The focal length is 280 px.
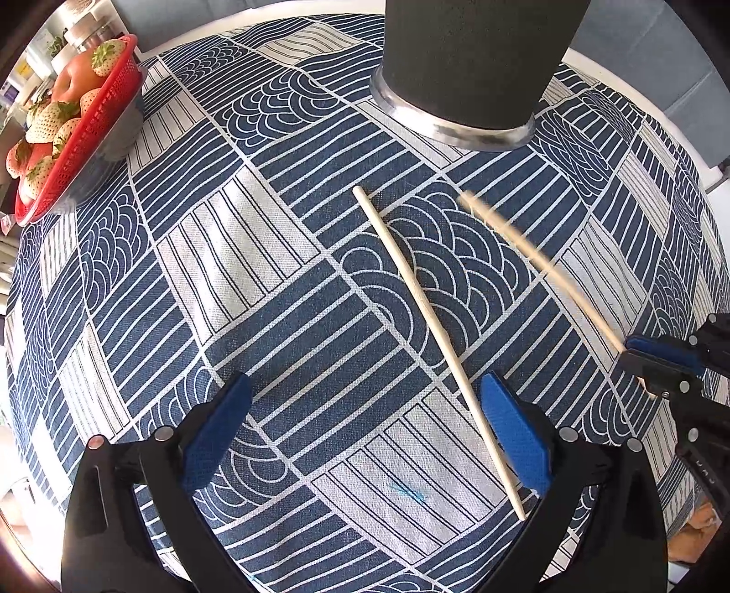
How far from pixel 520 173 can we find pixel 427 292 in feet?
0.318

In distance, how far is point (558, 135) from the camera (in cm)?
14.4

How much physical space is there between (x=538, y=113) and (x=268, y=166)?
0.197 metres

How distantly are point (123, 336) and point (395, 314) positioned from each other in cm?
15.2

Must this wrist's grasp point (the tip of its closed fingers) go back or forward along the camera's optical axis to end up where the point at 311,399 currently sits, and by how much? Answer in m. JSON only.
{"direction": "back", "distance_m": 0.020}

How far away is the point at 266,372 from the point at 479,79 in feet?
0.558

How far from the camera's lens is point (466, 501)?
0.099 metres

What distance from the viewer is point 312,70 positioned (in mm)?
157

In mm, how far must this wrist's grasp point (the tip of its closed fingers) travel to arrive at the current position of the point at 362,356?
19

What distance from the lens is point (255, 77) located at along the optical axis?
0.159 meters

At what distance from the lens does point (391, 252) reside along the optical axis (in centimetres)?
12.2

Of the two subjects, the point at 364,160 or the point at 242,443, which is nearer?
the point at 242,443

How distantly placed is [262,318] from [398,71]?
14.9 cm

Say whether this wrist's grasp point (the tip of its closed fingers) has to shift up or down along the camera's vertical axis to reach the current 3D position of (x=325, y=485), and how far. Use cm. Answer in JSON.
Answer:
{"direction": "down", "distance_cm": 4.7}

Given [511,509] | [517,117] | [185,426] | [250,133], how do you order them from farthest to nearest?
[250,133]
[517,117]
[511,509]
[185,426]

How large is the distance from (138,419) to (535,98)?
0.948 ft

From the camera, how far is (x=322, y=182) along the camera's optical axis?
133 millimetres

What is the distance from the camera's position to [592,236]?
4.98 inches

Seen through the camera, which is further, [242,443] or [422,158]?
[422,158]

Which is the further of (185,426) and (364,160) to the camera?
(364,160)

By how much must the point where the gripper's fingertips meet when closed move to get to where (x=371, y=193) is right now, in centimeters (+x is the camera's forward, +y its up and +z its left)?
(0.1, 8.6, -0.4)

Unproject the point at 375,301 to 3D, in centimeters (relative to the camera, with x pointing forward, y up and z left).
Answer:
(12.0, -0.2, -0.5)

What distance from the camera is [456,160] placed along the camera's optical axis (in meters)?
0.136

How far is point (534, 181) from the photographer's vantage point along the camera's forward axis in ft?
0.440

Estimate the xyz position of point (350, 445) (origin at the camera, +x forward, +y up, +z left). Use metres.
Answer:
(0.106, -0.062, 0.005)

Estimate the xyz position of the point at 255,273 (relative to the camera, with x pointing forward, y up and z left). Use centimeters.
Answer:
(12.3, 1.1, 5.0)

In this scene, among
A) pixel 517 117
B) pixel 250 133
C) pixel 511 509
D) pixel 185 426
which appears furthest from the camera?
pixel 250 133
